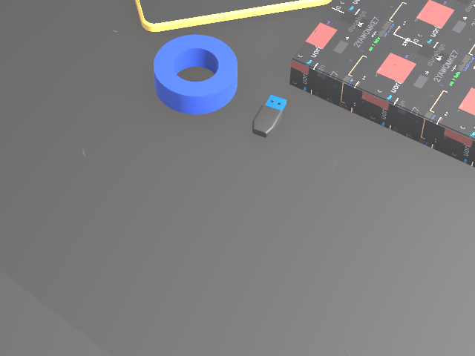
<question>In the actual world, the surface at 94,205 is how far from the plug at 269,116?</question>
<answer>Approximately 13.5 cm.</answer>
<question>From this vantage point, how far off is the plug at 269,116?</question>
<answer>Approximately 91.3 cm.</answer>
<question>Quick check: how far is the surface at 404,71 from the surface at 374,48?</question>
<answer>Approximately 2.9 cm.</answer>
